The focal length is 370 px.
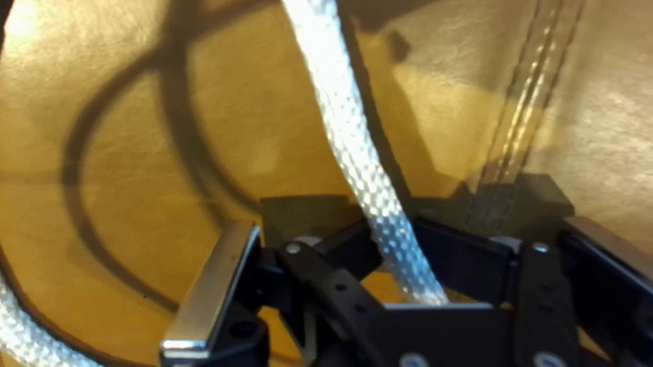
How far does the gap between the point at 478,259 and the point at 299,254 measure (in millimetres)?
61

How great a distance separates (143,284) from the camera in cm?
16.6

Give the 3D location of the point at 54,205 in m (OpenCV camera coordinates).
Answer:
(-0.112, 0.009, 0.154)

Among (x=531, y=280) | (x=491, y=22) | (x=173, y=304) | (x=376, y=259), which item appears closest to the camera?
(x=531, y=280)

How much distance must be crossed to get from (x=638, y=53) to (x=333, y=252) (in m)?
0.11

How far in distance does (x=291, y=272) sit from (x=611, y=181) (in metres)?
0.11

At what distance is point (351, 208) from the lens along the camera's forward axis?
14.2cm

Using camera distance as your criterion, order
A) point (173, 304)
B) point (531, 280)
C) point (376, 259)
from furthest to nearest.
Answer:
point (173, 304) → point (376, 259) → point (531, 280)

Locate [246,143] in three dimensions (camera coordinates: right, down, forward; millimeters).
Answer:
(-29, -15, 138)

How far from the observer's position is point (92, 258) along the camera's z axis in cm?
16.2

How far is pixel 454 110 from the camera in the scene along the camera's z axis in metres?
0.13

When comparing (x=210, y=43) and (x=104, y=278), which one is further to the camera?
(x=104, y=278)

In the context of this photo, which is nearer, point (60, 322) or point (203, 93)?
point (203, 93)

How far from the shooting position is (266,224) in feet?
0.49

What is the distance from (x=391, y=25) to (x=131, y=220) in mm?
126

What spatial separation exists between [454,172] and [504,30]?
48mm

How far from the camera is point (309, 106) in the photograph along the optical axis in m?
0.13

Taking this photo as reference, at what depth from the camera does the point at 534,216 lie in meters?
0.14

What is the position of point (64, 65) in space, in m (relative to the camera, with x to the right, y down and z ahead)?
(-0.093, -0.043, 0.134)

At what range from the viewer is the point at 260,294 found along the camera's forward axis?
124mm

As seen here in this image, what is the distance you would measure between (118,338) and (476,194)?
0.17 m

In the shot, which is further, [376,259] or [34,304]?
[34,304]

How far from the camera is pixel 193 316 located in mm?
91
